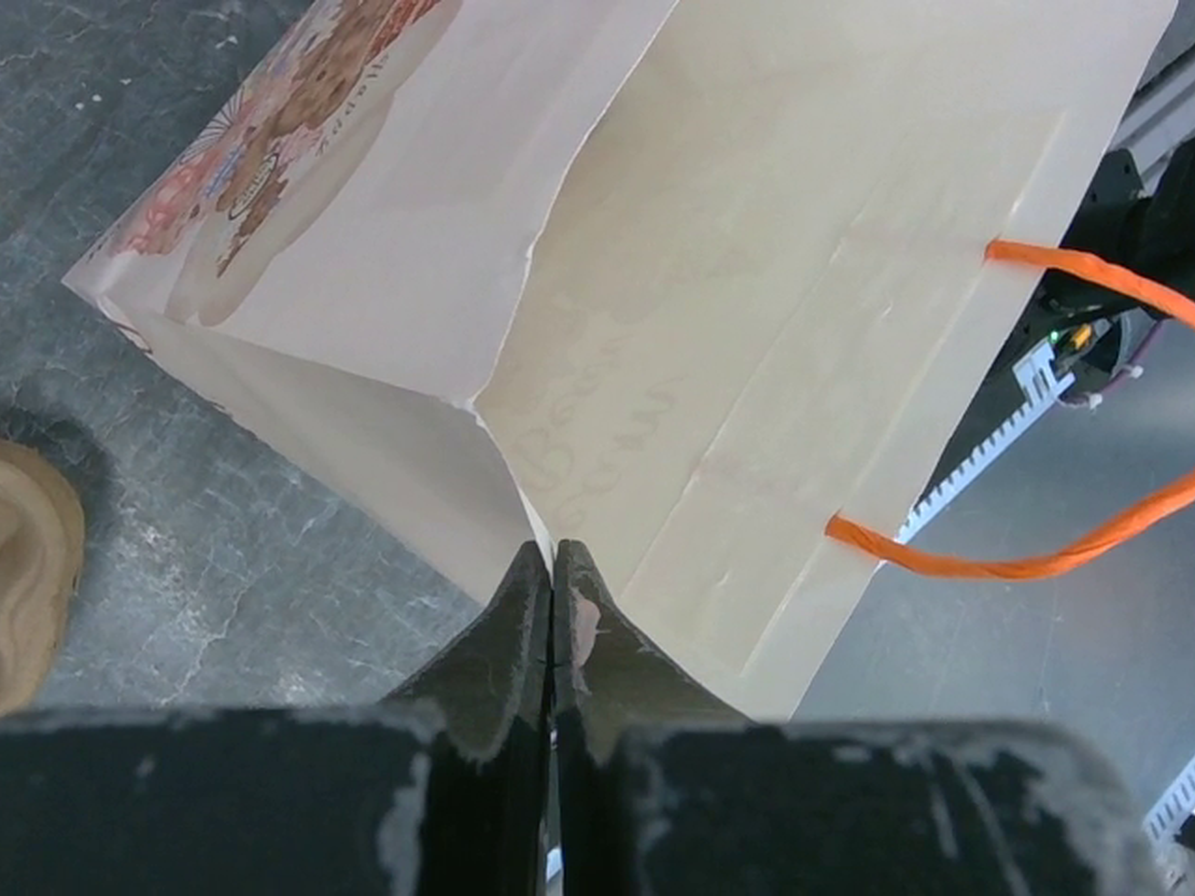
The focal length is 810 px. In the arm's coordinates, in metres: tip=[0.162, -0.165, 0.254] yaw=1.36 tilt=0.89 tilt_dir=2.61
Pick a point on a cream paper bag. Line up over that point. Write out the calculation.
Cream paper bag: pixel (598, 318)
Going straight down, the gripper lands at: (366, 467)
Gap right in the picture ≈ 0.059 m
Gap up in the picture ≈ 0.058 m
Picture right, in the arm's axes = (cos(yaw), sin(yaw)) = (cos(1.36), sin(1.36)) = (0.209, 0.978)
Picture up, in the arm's axes = (-sin(yaw), cos(yaw)) = (-0.978, 0.209)
Move = gap right * picture right + gap up * picture up = 0.059 * (0.209, 0.978) + 0.058 * (-0.978, 0.209) = (-0.044, 0.070) m
New position = tip + move = (0.162, -0.165) + (-0.044, 0.070) = (0.118, -0.095) m
Length of the move = sqrt((-0.044)^2 + 0.070^2) = 0.083 m
Lined up already (within 0.02 m)? 0.083 >= 0.02, so no
